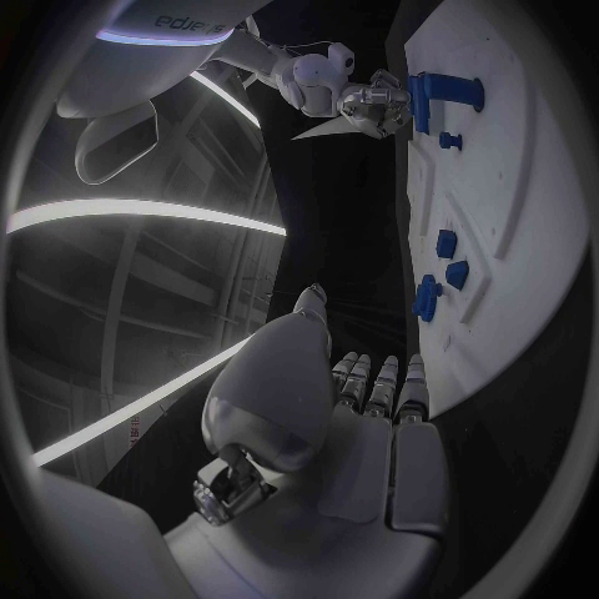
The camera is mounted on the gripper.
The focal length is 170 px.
Operator: I'm wondering how far pixel 352,301 is from pixel 214,147. (in meters)
Robot: Somewhere around 2.75 meters.
Operator: How far off is pixel 248,159 from whoever took this picture (meters)?
Robot: The camera is 2.74 meters from pixel 248,159.
Operator: Estimate the camera's range to pixel 235,150. (in meters)
Robot: It's roughly 2.43 meters from the lens.
Operator: What distance separates pixel 342,322 from the camera (meters)?
Robot: The depth is 1.16 meters.
Operator: Depth to pixel 214,147, please. (in meters)
Robot: Estimated at 2.06 meters.
Operator: Estimate the distance from the camera to pixel 352,301. (in meters)
Robot: Depth: 1.20 meters.
Operator: Would you say pixel 189,345 is behind pixel 355,202, depth-wise, from the camera's view? Yes or no?
Robot: yes
